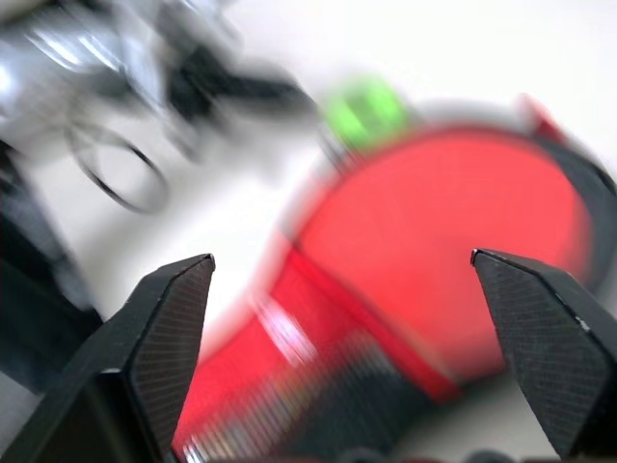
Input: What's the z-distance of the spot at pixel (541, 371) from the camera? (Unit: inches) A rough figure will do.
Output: 3
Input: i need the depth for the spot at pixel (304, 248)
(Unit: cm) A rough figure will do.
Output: 25
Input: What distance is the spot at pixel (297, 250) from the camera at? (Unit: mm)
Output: 254
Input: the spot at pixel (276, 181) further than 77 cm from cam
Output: No
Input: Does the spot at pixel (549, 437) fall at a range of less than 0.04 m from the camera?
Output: No
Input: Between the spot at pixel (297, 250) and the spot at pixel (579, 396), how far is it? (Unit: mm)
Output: 198
